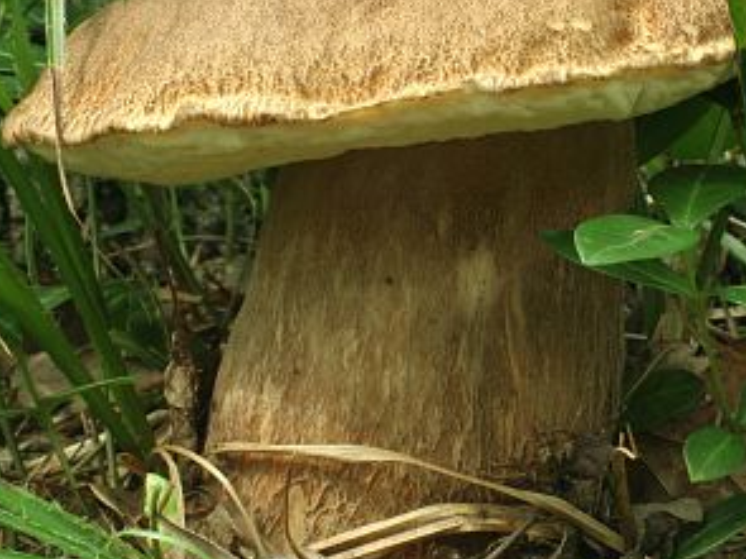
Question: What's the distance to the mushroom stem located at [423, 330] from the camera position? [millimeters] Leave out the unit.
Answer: 414

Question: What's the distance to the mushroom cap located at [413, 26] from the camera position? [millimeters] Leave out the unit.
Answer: 365

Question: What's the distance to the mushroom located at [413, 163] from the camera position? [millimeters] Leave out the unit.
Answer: 416

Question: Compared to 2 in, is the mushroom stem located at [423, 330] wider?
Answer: Yes

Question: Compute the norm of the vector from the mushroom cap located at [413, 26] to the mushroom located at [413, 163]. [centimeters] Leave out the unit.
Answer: 5.5

